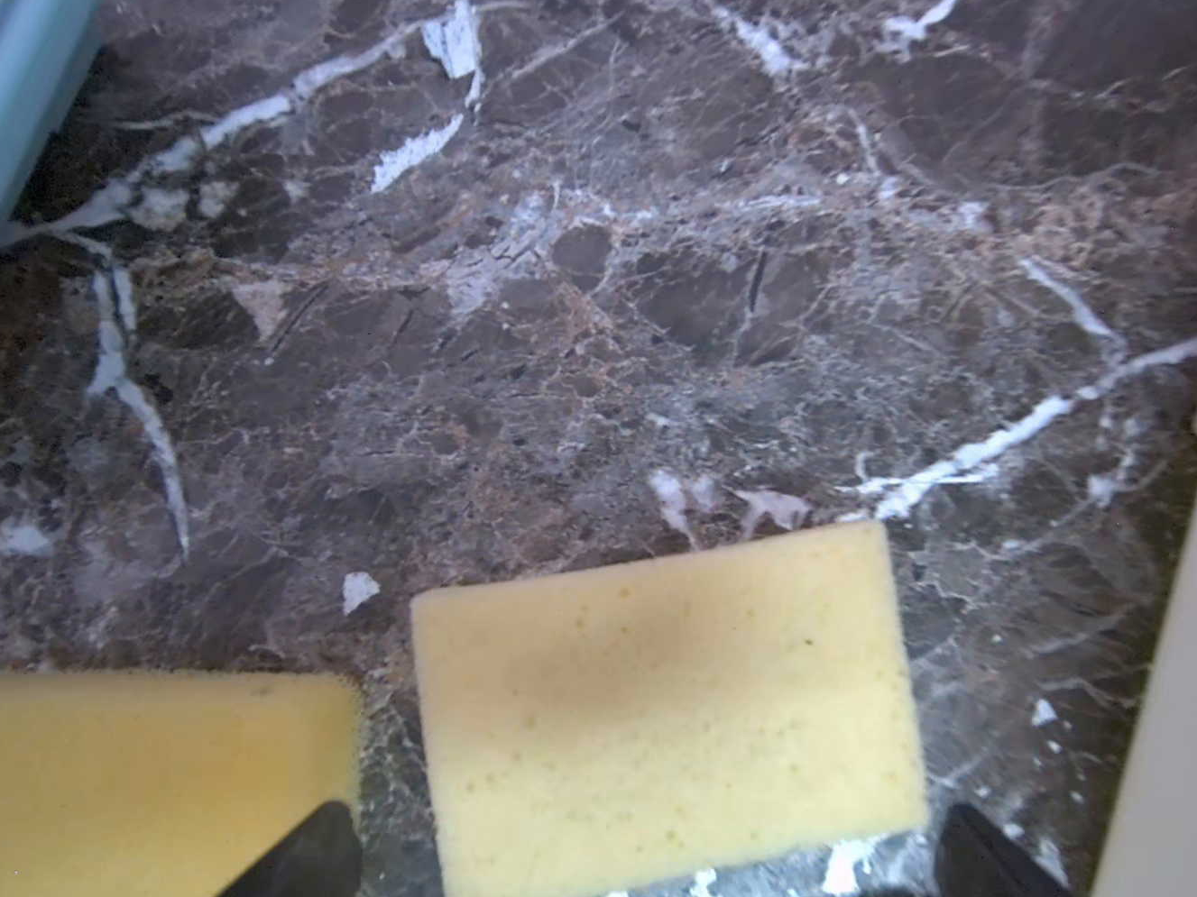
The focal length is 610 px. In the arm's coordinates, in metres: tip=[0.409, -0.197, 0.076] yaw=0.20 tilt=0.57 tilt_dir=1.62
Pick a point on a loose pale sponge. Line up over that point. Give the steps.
Loose pale sponge: pixel (668, 702)
Spot straight below the gripper: (626, 746)
Error right in the image ≈ 0.010 m
Error up in the image ≈ 0.009 m
Image right, in the arm's axes = (cos(yaw), sin(yaw)) = (cos(0.20), sin(0.20)) = (0.980, 0.199)
Image up, in the arm's axes = (-sin(yaw), cos(yaw)) = (-0.199, 0.980)
Move = error right · image right + error up · image up = 0.010 · (0.980, 0.199) + 0.009 · (-0.199, 0.980) = (0.008, 0.011) m
Goal = tip + move = (0.409, -0.197) + (0.008, 0.011) = (0.417, -0.186) m
Distance to move = √(0.008² + 0.011²) = 0.014 m
Lined up already (within 0.02 m)? 0.014 < 0.02, so yes
